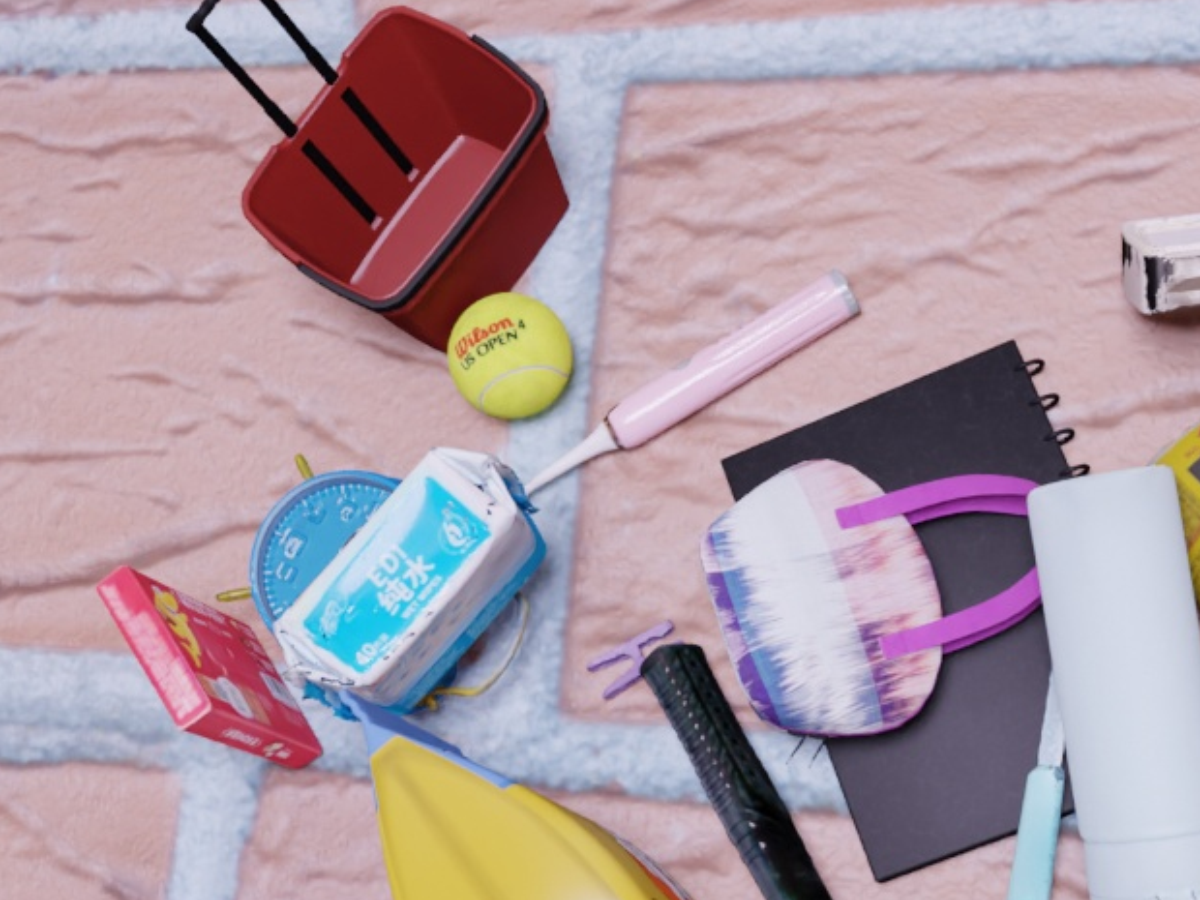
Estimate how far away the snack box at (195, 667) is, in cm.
89.8
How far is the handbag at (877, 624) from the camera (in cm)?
85.0
